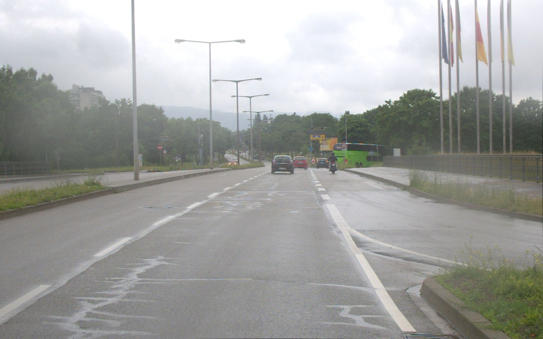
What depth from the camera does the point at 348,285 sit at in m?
10.9

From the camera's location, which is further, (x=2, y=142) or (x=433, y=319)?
(x=2, y=142)

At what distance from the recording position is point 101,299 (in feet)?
32.1

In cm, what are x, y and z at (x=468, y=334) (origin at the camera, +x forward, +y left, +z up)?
(797, -164, -138)

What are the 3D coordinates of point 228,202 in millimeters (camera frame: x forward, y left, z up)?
(26752, 1145, -1010)

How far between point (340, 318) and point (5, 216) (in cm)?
1315

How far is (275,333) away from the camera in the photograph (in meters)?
7.86

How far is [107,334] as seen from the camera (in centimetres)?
788

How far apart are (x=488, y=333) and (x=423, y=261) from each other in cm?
587

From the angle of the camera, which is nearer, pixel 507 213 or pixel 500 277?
pixel 500 277

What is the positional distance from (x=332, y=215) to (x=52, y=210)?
6.66 metres

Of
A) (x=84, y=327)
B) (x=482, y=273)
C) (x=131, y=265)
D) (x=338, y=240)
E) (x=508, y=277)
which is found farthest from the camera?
(x=338, y=240)

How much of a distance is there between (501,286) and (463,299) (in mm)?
841

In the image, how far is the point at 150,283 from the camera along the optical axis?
10.8 meters

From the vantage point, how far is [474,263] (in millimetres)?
10856

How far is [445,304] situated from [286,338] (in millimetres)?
2081

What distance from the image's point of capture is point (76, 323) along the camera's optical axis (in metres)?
8.12

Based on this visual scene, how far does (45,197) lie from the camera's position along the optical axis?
24074mm

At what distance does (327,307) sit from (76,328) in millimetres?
2556

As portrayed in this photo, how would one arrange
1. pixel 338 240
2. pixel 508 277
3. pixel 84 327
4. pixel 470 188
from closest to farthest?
pixel 84 327, pixel 508 277, pixel 338 240, pixel 470 188

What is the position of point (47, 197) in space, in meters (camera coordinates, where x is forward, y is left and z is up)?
(24.51, 5.61, -0.79)

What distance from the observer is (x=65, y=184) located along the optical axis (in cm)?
2688

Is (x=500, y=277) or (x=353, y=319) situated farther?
(x=500, y=277)
